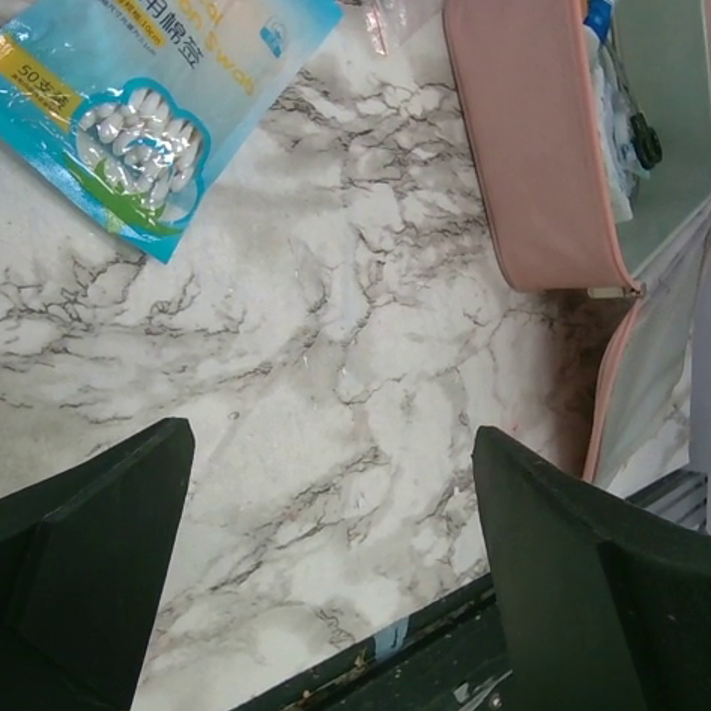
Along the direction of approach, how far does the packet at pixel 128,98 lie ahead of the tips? 14.6 centimeters from the fingertips.
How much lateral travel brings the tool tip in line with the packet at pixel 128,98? Around 8.1 centimeters left.
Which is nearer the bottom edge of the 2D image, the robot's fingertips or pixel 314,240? The robot's fingertips are closer to the bottom edge than pixel 314,240.
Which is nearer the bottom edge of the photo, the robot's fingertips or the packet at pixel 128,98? The robot's fingertips are nearer the bottom of the photo than the packet at pixel 128,98.
